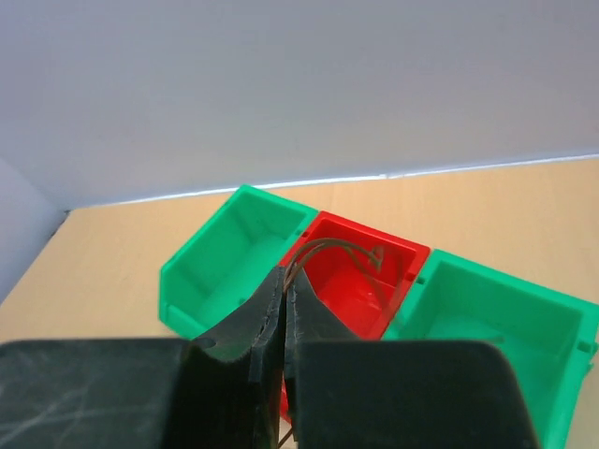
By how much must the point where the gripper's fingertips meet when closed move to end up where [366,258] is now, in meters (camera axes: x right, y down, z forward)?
(0.072, 0.013, 0.233)

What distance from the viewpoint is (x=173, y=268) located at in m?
0.397

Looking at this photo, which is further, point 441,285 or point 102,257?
point 102,257

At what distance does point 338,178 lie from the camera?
1.745 ft

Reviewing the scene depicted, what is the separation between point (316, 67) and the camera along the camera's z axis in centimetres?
41.0

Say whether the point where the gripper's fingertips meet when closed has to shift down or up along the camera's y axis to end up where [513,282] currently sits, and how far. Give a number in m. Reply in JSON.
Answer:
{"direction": "down", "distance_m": 0.022}

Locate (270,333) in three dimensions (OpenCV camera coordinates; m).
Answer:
(-0.007, 0.024, 0.082)

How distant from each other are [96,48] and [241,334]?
1.593ft

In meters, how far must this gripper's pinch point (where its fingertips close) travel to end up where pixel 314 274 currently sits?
0.244

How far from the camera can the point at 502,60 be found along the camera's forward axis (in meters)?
0.370

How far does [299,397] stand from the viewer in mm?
31

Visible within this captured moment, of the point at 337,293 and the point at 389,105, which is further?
the point at 389,105

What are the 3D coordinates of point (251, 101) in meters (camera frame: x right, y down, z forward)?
(-0.062, -0.157, 0.460)

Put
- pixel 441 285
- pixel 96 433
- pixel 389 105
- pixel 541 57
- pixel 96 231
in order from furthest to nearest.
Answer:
pixel 96 231 > pixel 389 105 > pixel 541 57 > pixel 441 285 > pixel 96 433

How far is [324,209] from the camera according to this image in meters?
0.498

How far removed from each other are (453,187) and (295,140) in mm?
212

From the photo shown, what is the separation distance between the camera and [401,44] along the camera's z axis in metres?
0.375

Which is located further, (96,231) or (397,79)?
(96,231)

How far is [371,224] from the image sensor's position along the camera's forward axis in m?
0.457

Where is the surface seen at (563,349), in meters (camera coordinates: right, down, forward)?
(0.197, 0.091, 0.273)

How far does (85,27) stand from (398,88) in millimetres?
363

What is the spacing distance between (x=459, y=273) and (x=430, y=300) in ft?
0.110

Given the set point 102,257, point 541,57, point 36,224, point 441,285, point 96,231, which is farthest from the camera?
point 36,224

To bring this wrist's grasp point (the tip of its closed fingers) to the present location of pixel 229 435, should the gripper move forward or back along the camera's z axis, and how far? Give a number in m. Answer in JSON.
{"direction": "back", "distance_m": 0.099}

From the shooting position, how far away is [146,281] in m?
0.502

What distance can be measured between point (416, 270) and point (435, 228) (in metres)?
0.141

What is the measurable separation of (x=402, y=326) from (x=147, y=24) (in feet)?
1.334
